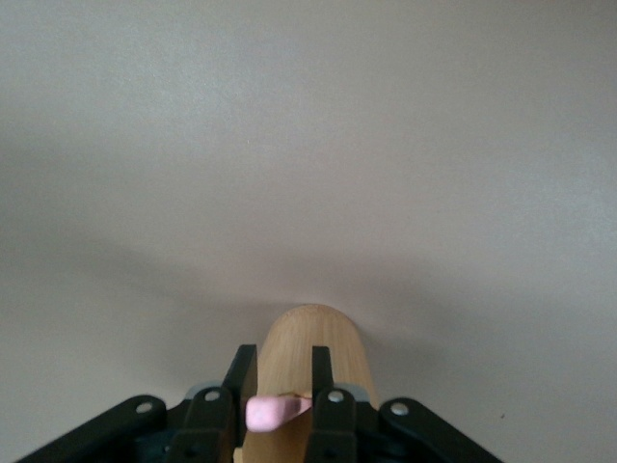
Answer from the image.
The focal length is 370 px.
Between the chopstick seen at (275, 412) and the tan cup seen at (299, 340), the one lying at greater depth is the tan cup.
Judging by eye, the point at (327, 339) is 9 in from the camera.
The z-distance from the camera to the point at (356, 201) is 11 in.
